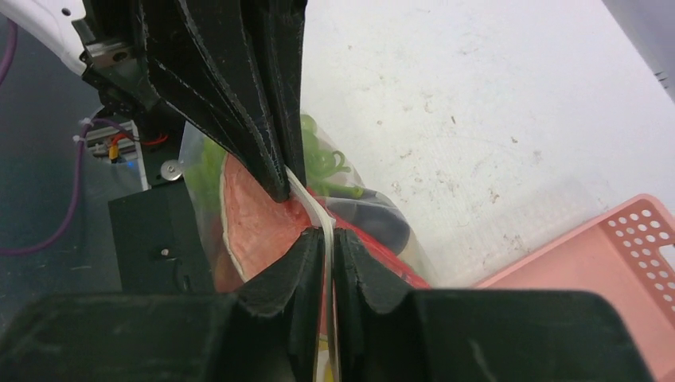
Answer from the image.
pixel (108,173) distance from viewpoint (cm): 45.4
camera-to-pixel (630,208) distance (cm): 40.9
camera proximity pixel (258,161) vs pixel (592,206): pixel (258,161)
